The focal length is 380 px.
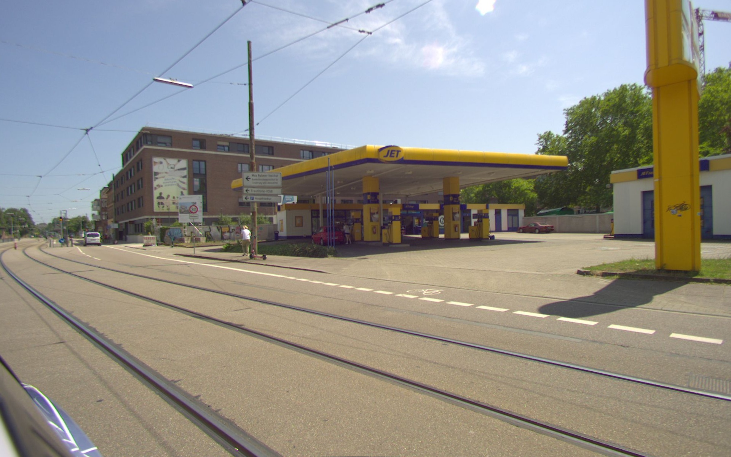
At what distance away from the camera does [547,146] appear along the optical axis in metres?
58.5

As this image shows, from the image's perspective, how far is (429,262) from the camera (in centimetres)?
1459

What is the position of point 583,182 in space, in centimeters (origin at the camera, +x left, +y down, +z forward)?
(-3089, -604, 5239)

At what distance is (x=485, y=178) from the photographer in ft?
102

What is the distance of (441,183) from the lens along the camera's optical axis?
3410 centimetres

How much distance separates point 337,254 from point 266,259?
3434 mm

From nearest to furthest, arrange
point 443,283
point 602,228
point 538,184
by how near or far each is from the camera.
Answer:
point 443,283
point 602,228
point 538,184

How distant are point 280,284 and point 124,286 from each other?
4.50m

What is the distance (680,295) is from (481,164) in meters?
16.2

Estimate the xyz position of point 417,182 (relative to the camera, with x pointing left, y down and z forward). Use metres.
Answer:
(-4.70, -3.57, 31.27)

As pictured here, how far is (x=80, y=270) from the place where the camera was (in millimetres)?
15755

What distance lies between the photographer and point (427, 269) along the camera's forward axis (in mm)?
12701

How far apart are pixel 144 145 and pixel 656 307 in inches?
2594

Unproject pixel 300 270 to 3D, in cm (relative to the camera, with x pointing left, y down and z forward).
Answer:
(217, 155, 1386)

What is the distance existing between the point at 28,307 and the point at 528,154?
80.5 ft

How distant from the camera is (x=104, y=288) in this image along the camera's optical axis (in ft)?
33.7

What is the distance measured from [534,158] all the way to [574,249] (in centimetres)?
828

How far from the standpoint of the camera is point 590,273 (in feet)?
32.9

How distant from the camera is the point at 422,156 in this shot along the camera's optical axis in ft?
68.8

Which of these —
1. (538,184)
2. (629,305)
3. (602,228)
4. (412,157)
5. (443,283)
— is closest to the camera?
(629,305)

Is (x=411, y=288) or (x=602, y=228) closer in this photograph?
(x=411, y=288)

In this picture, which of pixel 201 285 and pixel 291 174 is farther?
pixel 291 174

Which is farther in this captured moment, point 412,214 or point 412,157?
point 412,214
